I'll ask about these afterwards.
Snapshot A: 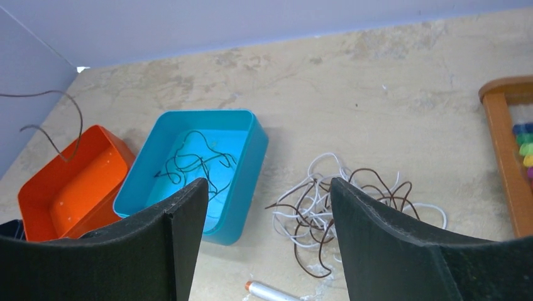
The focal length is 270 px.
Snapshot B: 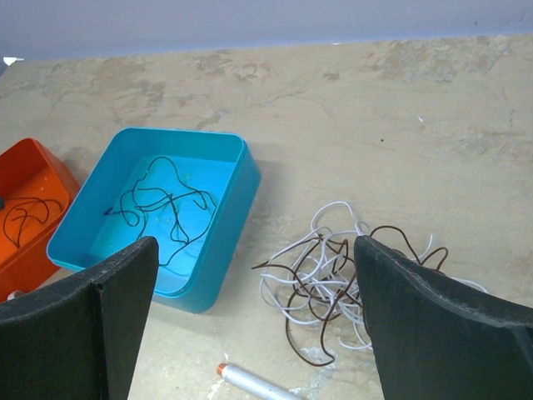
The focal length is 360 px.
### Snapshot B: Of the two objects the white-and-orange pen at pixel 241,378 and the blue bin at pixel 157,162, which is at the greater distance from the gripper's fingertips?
The blue bin

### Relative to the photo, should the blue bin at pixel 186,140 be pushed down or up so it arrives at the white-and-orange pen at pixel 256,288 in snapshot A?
Down

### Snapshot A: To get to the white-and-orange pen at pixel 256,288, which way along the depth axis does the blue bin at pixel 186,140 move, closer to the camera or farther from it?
Closer

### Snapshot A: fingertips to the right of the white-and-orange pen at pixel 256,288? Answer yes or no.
Yes

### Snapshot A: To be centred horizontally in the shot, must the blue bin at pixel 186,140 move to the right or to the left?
Right

